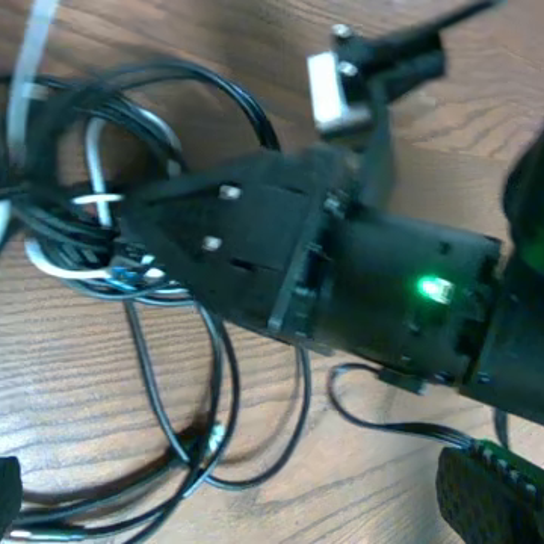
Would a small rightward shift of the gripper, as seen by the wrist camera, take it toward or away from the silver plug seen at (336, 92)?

toward

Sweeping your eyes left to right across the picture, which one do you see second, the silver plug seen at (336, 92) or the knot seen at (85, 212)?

the silver plug

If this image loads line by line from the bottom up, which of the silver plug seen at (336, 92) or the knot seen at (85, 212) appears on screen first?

the knot

